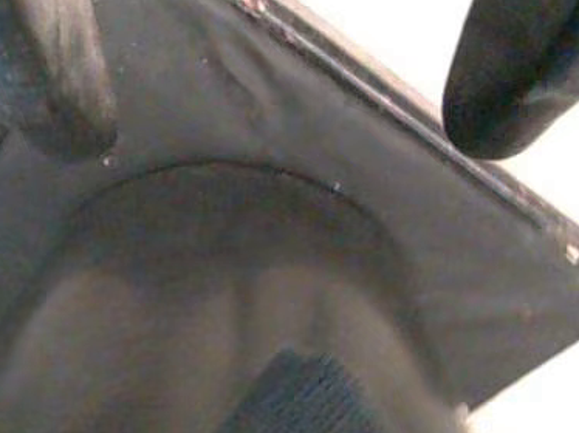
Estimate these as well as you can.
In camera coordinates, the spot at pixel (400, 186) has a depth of 339 millimetres.
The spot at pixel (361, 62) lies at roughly 316 millimetres from the camera.
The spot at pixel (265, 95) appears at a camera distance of 308 millimetres.
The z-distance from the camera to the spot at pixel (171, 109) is 309 millimetres.
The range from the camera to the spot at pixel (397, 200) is 344 millimetres.
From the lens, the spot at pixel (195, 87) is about 304 millimetres away.
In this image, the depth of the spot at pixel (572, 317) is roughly 397 millimetres.
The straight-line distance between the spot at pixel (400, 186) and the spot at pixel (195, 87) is 121 millimetres.
